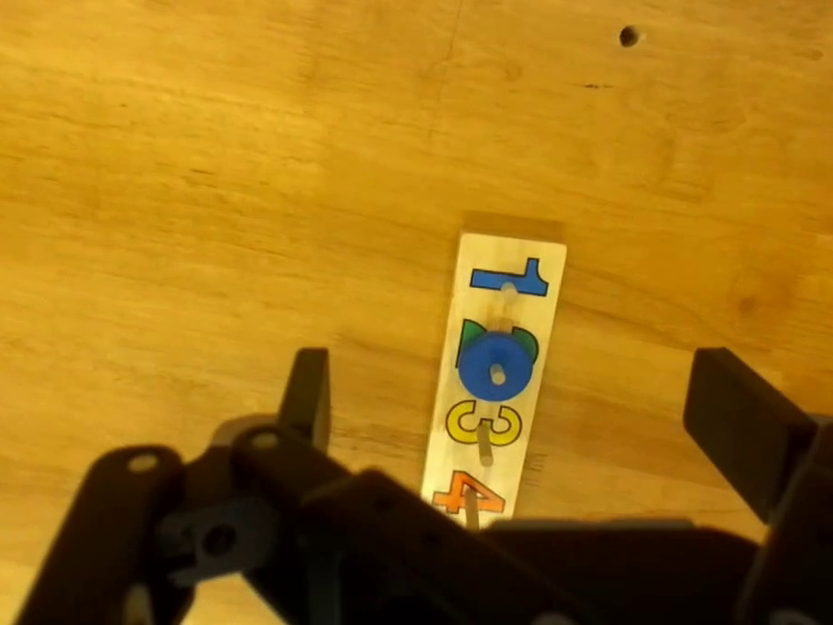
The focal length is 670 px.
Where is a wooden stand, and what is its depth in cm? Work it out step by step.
Pixel: (510, 248)
Edge pixels: (439, 363), (541, 379)
Apparent span = sqrt((541 - 439)^2 + (379 - 363)^2) = 103 px
Actual span ≈ 5.7 cm
Depth = focal length * actual span / apparent span = 670 * 5.7 / 103 = 37.1 cm
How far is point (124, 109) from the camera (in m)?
0.34
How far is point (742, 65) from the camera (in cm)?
32.6
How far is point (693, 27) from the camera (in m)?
0.32
